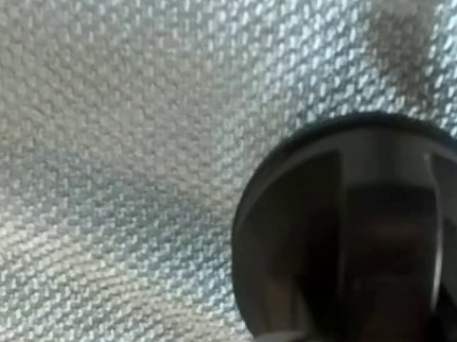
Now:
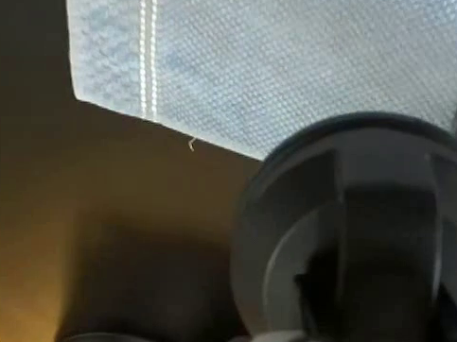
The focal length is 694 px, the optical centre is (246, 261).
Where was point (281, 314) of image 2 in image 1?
moved
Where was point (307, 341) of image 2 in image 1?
on the gripper
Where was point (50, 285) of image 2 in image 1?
out of view
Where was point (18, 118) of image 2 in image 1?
out of view
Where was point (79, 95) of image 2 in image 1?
out of view
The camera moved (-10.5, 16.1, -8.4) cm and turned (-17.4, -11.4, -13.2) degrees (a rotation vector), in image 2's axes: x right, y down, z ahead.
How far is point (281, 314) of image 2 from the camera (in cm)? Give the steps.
Same point in image 1: it moved, so can't triangulate
Estimated depth: about 17.5 cm
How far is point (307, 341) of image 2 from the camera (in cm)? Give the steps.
Same point in image 1: it moves with the camera, so can't triangulate
Estimated depth: about 13.1 cm
